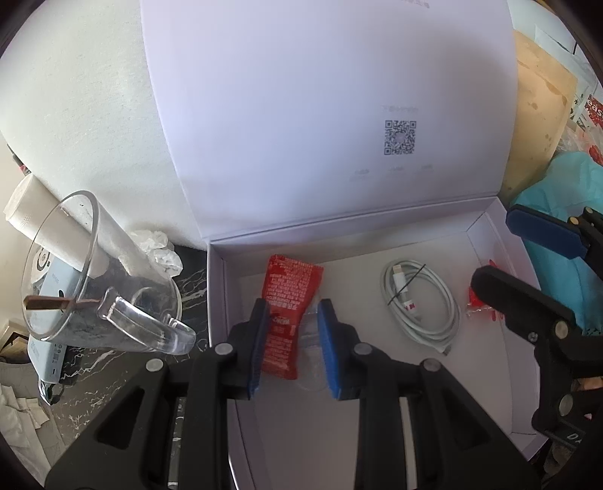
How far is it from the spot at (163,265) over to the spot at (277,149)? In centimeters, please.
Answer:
The distance is about 13.3 cm.
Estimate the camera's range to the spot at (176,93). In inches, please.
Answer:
The depth is 3.0 in.
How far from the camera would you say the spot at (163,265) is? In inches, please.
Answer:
Maybe 6.5 in.
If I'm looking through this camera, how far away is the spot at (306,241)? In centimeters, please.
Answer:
14.2 cm or so.
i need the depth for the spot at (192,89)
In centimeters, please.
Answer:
Roughly 7.6 cm from the viewpoint.
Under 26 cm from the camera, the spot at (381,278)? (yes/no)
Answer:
Yes
